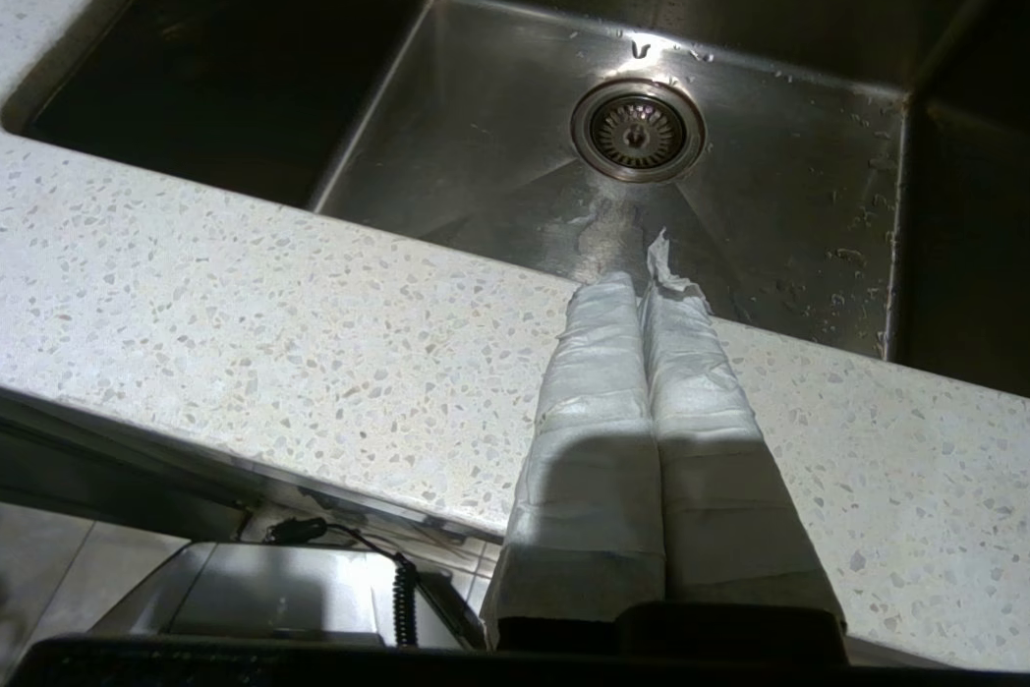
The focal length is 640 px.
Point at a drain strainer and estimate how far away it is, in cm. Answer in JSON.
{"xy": [635, 118], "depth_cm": 58.3}
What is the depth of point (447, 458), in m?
0.21
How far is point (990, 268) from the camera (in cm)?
38.7
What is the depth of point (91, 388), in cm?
21.4
